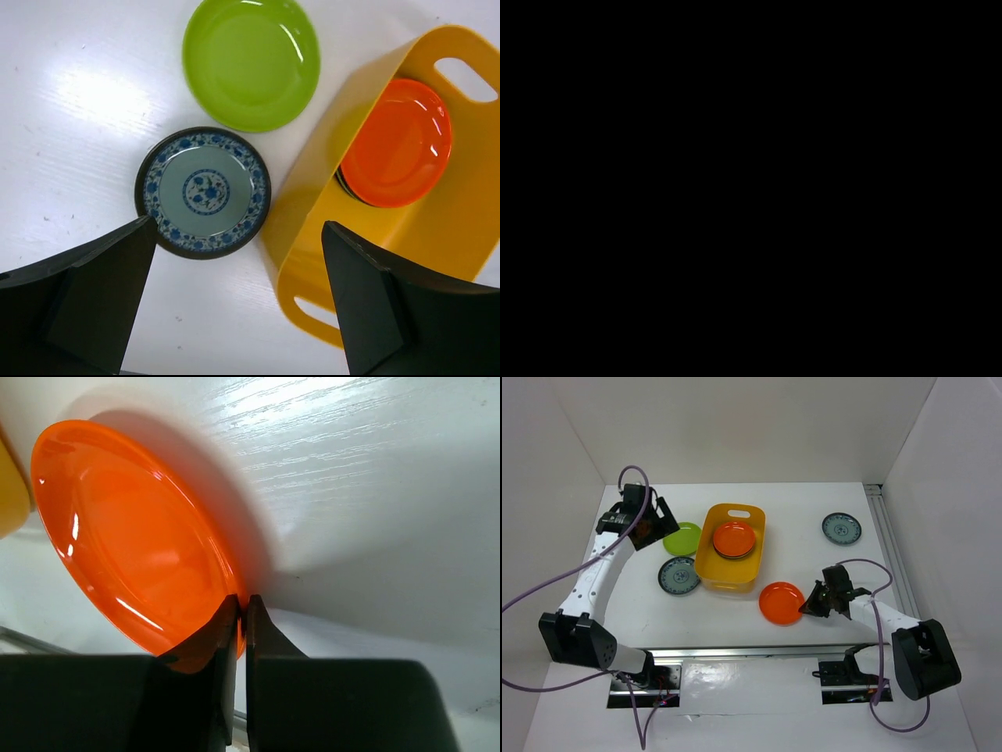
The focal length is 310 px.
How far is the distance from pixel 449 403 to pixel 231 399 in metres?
0.064

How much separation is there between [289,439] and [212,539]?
0.176ft

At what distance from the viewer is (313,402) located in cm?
8.9

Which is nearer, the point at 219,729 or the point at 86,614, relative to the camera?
the point at 219,729

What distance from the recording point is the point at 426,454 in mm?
81

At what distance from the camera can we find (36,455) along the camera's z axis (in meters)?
0.156

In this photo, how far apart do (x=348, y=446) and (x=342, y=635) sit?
0.256 ft

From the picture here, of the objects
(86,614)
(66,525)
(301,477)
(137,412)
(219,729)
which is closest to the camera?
(219,729)

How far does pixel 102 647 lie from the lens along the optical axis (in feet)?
1.020

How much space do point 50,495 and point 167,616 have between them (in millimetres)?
99

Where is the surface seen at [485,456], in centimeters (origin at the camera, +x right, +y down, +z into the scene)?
(5.7, -2.6, 7.5)

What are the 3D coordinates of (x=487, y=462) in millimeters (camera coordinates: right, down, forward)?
(58, -25, 76)

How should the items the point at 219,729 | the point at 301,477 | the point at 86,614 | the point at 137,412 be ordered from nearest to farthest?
the point at 219,729, the point at 301,477, the point at 137,412, the point at 86,614

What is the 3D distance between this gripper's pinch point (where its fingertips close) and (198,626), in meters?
0.046

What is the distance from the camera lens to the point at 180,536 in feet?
0.482

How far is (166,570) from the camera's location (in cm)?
16.9

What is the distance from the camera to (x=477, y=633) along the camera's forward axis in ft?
0.329

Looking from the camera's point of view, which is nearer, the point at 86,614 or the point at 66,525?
the point at 66,525

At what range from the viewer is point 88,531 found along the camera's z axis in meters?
0.189

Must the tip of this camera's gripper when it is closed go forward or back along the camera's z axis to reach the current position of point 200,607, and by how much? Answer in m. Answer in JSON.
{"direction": "forward", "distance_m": 0.021}

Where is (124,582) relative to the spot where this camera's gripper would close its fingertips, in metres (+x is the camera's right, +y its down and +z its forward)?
(-0.081, -0.006, 0.052)

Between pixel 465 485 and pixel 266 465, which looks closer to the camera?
pixel 465 485

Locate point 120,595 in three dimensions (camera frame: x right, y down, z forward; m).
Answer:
(-0.093, 0.022, 0.207)

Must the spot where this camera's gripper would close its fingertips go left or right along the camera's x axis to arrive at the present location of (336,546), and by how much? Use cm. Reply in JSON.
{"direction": "right", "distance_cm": 3.5}

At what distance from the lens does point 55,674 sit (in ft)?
0.106

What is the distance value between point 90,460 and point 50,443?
0.020 meters

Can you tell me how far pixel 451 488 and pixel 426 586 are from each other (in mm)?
33
